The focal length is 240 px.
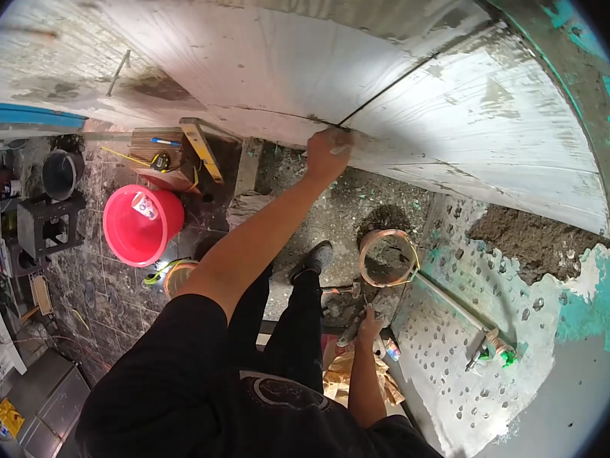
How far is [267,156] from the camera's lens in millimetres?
1024

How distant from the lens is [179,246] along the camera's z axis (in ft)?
3.766

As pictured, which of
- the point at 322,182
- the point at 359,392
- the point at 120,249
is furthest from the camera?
the point at 120,249

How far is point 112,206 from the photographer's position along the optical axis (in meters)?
0.799

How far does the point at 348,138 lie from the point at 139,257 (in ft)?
3.362

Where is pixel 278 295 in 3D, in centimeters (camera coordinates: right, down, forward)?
(-14.0, 35.1, 119.6)

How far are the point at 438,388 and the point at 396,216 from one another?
2.989 ft

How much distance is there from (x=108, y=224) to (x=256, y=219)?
935 mm

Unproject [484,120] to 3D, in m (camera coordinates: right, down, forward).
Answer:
(0.192, -0.115, 0.174)

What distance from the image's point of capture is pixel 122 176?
102.2 centimetres

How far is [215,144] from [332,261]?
32.25 inches

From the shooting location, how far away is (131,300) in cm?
117.8

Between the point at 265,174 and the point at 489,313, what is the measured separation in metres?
1.134

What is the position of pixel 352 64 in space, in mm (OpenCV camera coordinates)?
(43, -141, 164)

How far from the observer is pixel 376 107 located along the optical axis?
0.254m

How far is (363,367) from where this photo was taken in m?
0.466

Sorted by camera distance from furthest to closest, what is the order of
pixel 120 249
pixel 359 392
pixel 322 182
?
pixel 120 249 > pixel 359 392 > pixel 322 182

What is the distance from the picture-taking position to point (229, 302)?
27.8 cm

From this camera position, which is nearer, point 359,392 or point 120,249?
point 359,392

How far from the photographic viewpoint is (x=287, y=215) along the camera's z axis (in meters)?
0.339

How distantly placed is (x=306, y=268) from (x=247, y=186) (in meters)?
0.458
